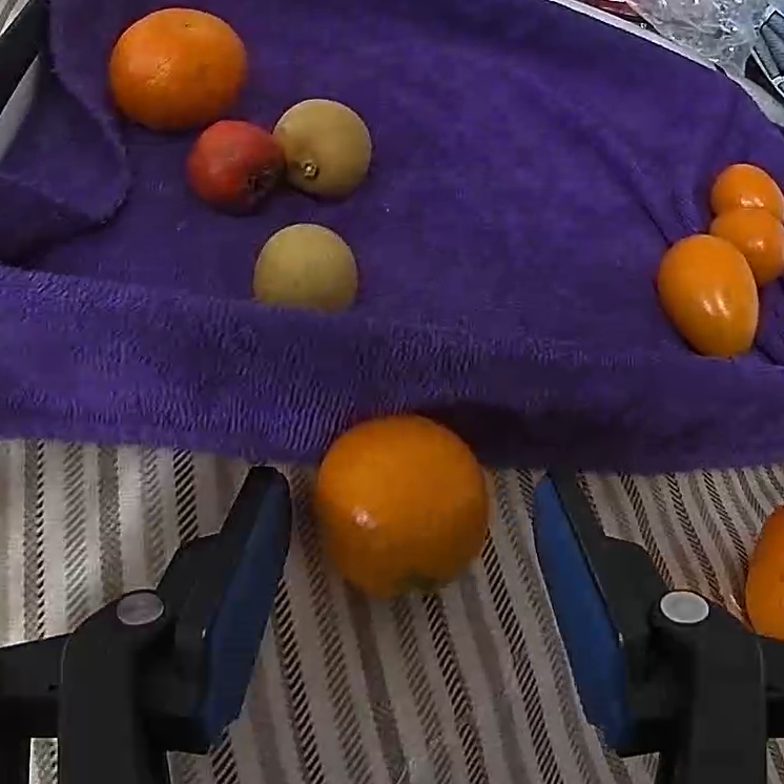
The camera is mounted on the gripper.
Prompt: If this image were projected onto a thin screen and watched from behind the screen, would the red fruit at column 236, row 161 appear to the left or right of the loose orange at column 401, row 502?
Response: right

Prompt: Treating the picture as a map oriented with south at the top, which is further south: the red fruit at column 236, row 161 or the loose orange at column 401, row 502?
Response: the red fruit

Prompt: From the camera's angle, does the loose orange at column 401, row 502 head right if it's pushed away from the red fruit at column 236, row 161?
Response: yes

